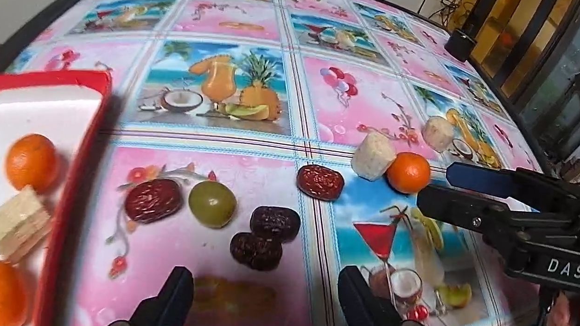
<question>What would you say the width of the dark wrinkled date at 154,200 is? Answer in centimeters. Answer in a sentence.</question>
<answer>The dark wrinkled date at 154,200 has a width of 2.2 cm.</answer>
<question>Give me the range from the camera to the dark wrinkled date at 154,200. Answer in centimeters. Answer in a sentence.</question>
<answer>Measured from the camera, the dark wrinkled date at 154,200 is 14.3 cm away.</answer>
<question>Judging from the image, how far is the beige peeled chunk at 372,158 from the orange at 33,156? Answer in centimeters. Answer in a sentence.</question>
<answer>Measured in 3D, the distance from the beige peeled chunk at 372,158 to the orange at 33,156 is 21.4 cm.</answer>
